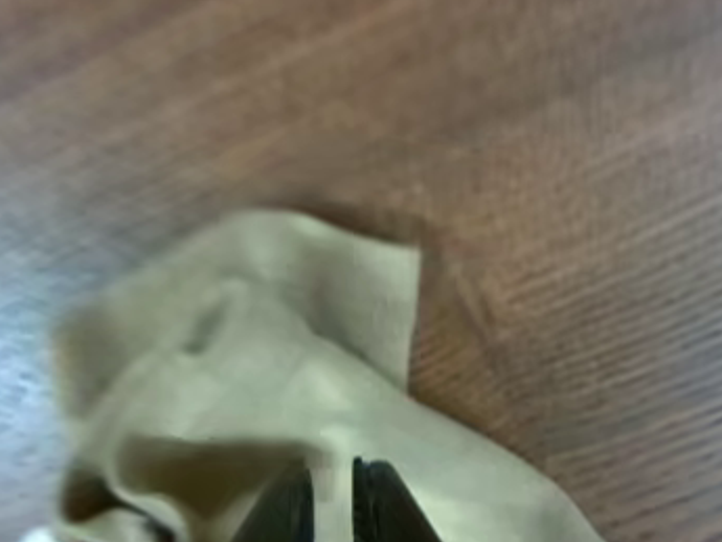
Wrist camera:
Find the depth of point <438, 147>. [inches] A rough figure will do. Around 5 inches
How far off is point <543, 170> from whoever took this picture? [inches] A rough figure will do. Around 5 inches
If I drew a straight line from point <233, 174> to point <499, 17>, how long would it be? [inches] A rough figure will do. Around 2 inches
